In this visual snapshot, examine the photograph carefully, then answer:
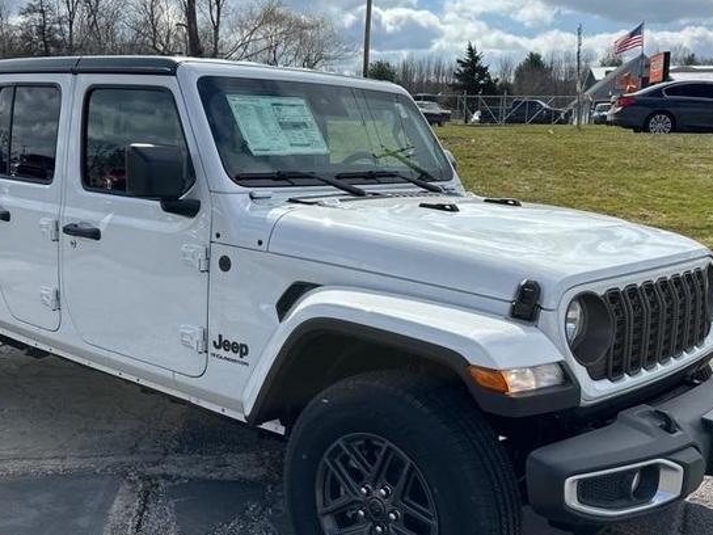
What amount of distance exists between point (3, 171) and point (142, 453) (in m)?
1.63

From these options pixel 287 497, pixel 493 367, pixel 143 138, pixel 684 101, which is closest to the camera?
pixel 493 367

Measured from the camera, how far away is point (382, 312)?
2776mm

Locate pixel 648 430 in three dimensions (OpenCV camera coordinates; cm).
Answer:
(92, 52, 279)

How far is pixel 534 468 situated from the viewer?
2.55 m

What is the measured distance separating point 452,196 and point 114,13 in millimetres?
45207

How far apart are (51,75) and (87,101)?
359 millimetres

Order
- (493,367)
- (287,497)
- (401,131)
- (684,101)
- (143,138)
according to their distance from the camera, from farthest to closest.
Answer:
(684,101) > (401,131) > (143,138) > (287,497) > (493,367)

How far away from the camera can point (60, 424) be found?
15.7 ft

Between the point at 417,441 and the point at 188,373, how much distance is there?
1259 millimetres

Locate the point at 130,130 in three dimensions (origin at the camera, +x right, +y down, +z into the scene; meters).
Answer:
(-1.00, -0.60, 3.84)

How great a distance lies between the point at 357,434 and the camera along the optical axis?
9.39 feet

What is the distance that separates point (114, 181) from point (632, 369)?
232 cm

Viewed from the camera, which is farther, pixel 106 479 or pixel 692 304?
pixel 106 479

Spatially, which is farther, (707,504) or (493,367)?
(707,504)

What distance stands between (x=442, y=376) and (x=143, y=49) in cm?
4000

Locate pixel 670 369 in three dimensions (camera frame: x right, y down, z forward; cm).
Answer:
(114, 37, 322)

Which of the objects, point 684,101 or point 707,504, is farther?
point 684,101

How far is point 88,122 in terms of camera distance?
401cm

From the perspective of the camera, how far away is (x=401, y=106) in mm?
4637

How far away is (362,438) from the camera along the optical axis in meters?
2.88

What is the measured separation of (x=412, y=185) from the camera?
13.8 ft

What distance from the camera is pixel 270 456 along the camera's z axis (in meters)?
4.44
